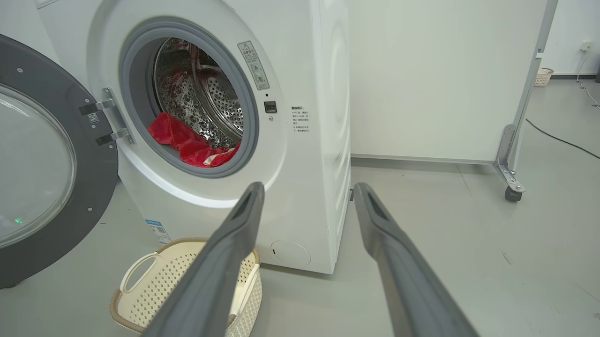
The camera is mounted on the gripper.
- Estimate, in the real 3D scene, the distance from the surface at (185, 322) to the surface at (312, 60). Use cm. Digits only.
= 38.4
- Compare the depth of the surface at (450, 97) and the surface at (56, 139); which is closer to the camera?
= surface at (56, 139)
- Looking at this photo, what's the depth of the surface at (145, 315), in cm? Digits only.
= 51.6
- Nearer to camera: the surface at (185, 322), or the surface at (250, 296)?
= surface at (185, 322)
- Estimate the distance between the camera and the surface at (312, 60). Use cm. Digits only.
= 35.7
